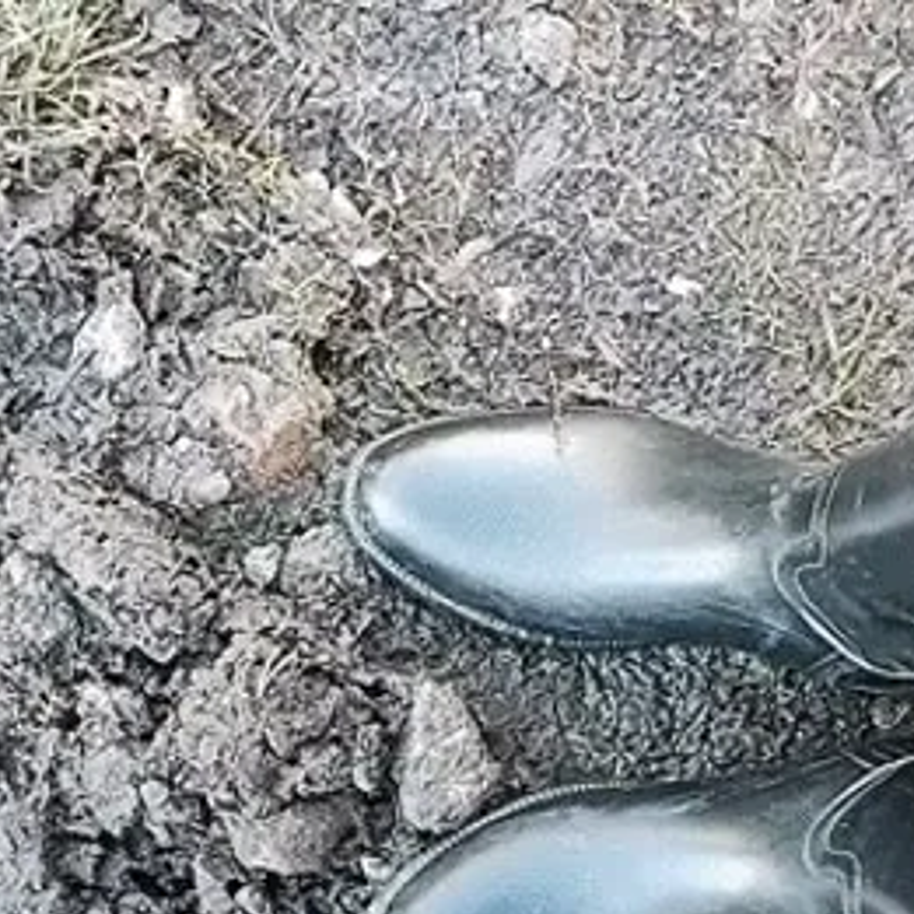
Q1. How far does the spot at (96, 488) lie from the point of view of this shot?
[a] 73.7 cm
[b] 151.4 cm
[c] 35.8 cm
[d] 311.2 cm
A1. b

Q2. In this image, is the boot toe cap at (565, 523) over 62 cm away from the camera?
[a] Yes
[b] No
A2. a

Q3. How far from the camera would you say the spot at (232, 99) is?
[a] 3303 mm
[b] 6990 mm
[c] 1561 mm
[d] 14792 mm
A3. c

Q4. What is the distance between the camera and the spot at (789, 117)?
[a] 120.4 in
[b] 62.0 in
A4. b

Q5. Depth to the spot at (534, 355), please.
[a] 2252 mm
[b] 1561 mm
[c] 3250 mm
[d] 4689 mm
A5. b

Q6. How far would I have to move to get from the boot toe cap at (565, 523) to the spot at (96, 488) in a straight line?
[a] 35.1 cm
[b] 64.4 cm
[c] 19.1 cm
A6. c

